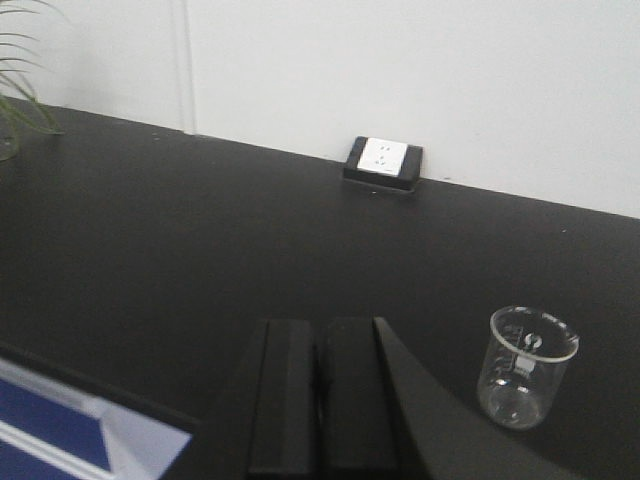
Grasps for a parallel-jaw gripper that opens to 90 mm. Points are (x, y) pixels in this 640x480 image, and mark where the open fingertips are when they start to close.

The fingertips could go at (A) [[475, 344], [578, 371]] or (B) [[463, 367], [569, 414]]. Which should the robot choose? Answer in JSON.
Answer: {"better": "A", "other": "slips"}

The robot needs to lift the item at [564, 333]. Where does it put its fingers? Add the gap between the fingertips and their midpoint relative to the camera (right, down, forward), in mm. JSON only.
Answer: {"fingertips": [[477, 336], [578, 374]], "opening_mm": 90, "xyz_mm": [192, 122, 464]}

